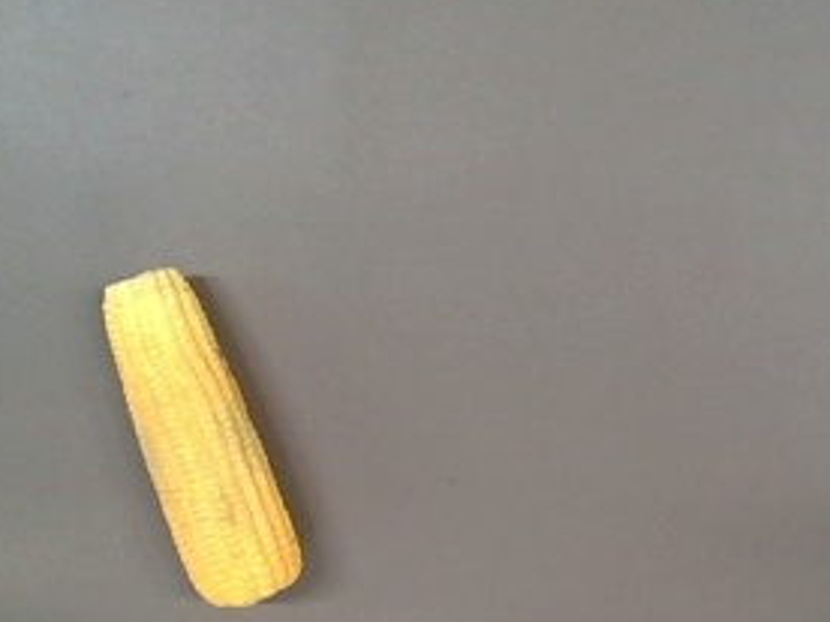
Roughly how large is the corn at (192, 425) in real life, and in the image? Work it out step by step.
Physical size ≈ 14.9 cm
Edges: (137, 278), (258, 599)
Size in pixels = √((258 - 137)² + (599 - 278)²) = 343 px
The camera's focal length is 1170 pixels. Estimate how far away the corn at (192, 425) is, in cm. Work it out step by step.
Distance = focal length · physical size / size in pixels = 1170 · 14.9 / 343 = 50.8 cm
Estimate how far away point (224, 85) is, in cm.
52.0
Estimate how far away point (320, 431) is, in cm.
54.5
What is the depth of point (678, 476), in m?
0.55
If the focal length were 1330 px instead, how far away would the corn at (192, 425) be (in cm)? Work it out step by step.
Distance = focal length · physical size / size in pixels = 1330 · 14.9 / 343 = 57.8 cm
